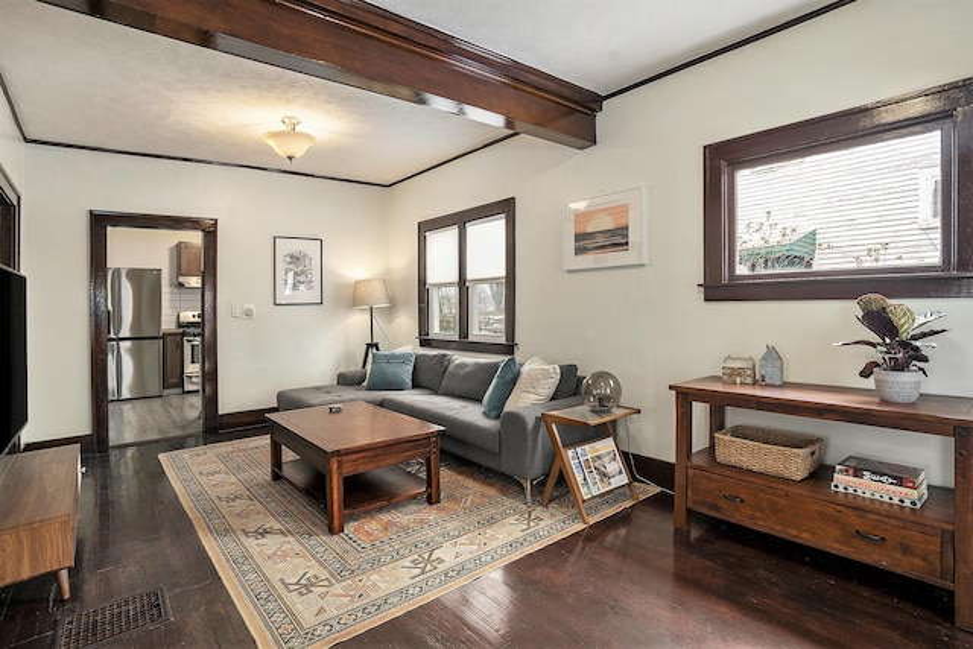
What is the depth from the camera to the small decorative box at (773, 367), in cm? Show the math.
Opposite edges: (770, 344), (770, 385)
True size across the line of sight: about 21.2 cm
Size in the image = 385 - 344 = 41 px
Focal length: about 530 px
Distance = focal length * true size / size in the image = 530 * 21.2 / 41 = 274.0 cm
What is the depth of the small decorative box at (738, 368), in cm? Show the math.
Opposite edges: (721, 370), (755, 370)
True size across the line of sight: about 18.4 cm
Size in the image = 755 - 721 = 34 px
Distance = focal length * true size / size in the image = 530 * 18.4 / 34 = 286.8 cm
